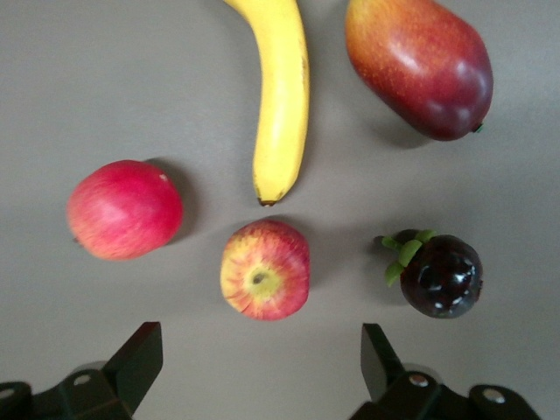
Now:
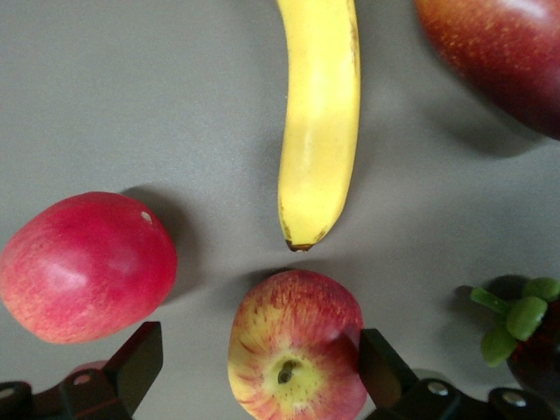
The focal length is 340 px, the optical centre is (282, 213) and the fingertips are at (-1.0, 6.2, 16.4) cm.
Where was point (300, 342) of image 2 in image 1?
[267, 258]
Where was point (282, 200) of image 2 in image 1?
[255, 170]
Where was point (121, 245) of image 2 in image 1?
[148, 194]
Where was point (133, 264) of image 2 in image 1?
[156, 207]
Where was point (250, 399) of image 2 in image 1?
[234, 295]
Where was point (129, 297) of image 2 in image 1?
[153, 228]
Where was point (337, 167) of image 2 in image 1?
[291, 149]
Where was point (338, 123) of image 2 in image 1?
[292, 121]
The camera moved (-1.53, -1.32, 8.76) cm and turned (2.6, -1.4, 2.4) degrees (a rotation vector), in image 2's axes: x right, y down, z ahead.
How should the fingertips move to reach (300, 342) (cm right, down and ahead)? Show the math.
Same point in image 1: (267, 258)
Lens distortion: small
Corrected for the turn = (267, 258) rotated by (-2.6, 1.4, -2.4) degrees = (277, 274)
Disparity in y = 274 − 342 = -68 px
Pixels from centre = 274 − 213 = 61 px
Depth = (focal length × move down − pixels from centre × move ahead) / disparity = (340 × (-1.32) − 61 × 8.76) / (-68) = (-448.8 − 534.36) / (-68) = -983.16 / (-68) = 14.5 cm
Right of the camera = (x − centre x) × depth / focal length = (300 − 282) × 14.5 / 340 = 0.8 cm
Down from the camera = (y − centre y) × depth / focal length = (342 − 213) × 14.5 / 340 = 5.5 cm
From the fingertips = (right, down, depth) − fingertips = (0.8, 5.5, 14.5) − (-1.0, 6.2, 16.4) = (1.8, -0.7, -1.9) cm
Would closing now pinch that exact spot? yes
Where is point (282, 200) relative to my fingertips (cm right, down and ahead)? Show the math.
Same point in image 1: (255, 170)
Lens distortion: small
Corrected for the turn = (255, 170) rotated by (-2.6, 1.4, -2.4) degrees = (262, 187)
Disparity in x = 262 − 282 = -20 px
Pixels from centre = 262 − 282 = -20 px
Depth = (focal length × move right − pixels from centre × move ahead) / disparity = (340 × (-1.53) − (-20) × 8.76) / (-20) = (-520.2 − (-175.2)) / (-20) = -345 / (-20) = 17.2 cm
Right of the camera = (x − centre x) × depth / focal length = (282 − 282) × 17.2 / 340 = 0.0 cm
Down from the camera = (y − centre y) × depth / focal length = (200 − 213) × 17.2 / 340 = -0.7 cm
From the fingertips = (right, down, depth) − fingertips = (0.0, -0.7, 17.2) − (-1.0, 6.2, 16.4) = (1.0, -6.9, 0.8) cm
Would closing now pinch that exact spot? no
